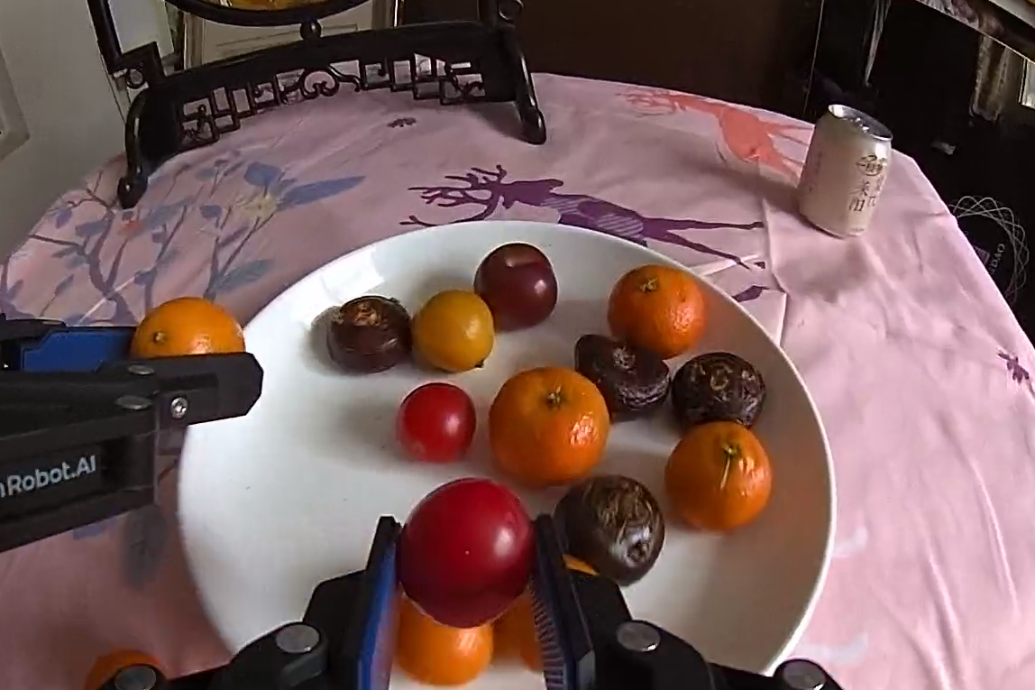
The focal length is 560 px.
<question>If the picture loses rows of pixels from its bottom, does the purple plum outlast the red tomato near (466, 549)?</question>
<answer>yes</answer>
<question>Relative to the purple plum, does the red tomato near (466, 549) belong to the foreground or the background of the shot?</question>
<answer>the foreground</answer>
